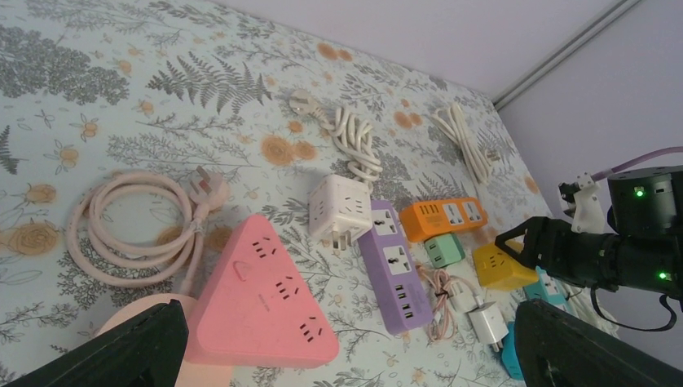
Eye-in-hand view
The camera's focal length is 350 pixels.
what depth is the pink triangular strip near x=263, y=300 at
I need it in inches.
Estimated at 11.5 in.
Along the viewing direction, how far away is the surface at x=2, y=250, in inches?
The surface at x=2, y=250 sits about 10.3 in away.
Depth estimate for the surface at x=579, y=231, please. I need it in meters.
It's roughly 0.425 m from the lens.
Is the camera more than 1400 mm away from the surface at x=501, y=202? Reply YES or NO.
NO.
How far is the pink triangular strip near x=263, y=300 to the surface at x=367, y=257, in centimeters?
The distance is about 16.7 cm.
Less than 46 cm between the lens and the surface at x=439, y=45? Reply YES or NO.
NO.
